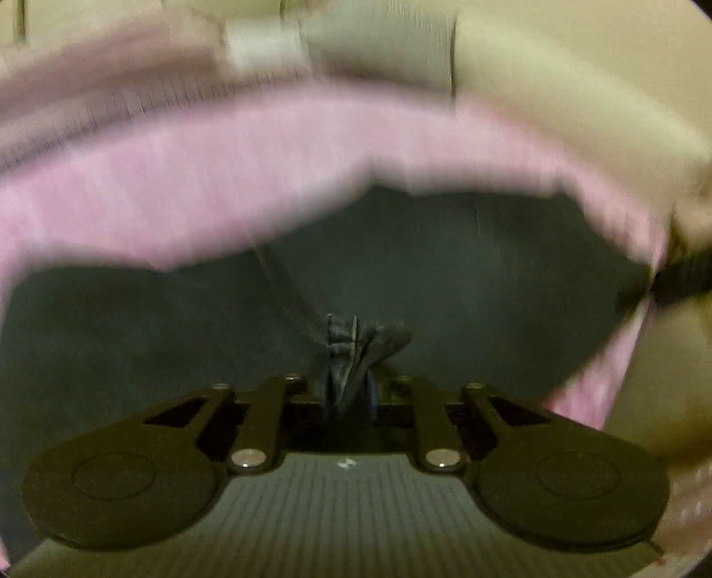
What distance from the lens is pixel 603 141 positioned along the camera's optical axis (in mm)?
394

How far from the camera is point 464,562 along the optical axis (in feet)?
0.126

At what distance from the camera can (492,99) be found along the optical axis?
56.8 centimetres

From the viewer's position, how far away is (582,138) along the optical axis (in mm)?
428

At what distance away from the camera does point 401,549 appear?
42mm

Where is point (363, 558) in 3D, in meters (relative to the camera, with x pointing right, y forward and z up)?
(0.001, 0.041, -0.041)

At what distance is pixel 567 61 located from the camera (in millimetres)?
408

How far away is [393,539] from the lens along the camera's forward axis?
1.76 inches

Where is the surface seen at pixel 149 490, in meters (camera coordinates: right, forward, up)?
(-0.041, 0.048, -0.038)

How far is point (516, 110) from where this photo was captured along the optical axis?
20.90 inches

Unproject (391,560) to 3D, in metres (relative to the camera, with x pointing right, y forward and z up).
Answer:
(0.006, 0.040, -0.042)

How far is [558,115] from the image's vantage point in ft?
1.506
